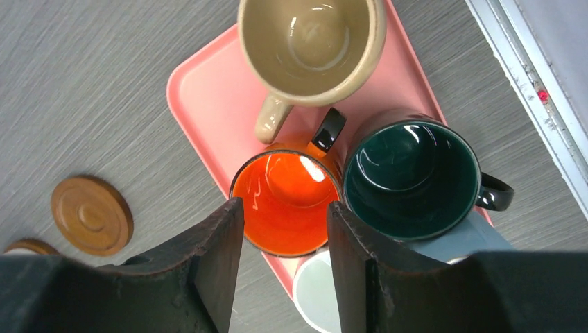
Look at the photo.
What distance separates the dark green cup at x=415, y=182 from the camera? Tell me briefly.
=> Maybe 274 millimetres.
You're trying to reach the beige cup at x=311, y=39. Move left or right? Answer in a sentence.
=> The answer is right.
How far off are the gripper fingertips from the coaster at x=92, y=216? Answer in a sentence.
=> The coaster at x=92, y=216 is 336 millimetres away.
How far is the dark green cup at x=415, y=182 displaced sideways from the gripper fingers? Tell me briefly.
=> 118 millimetres to the right or so.
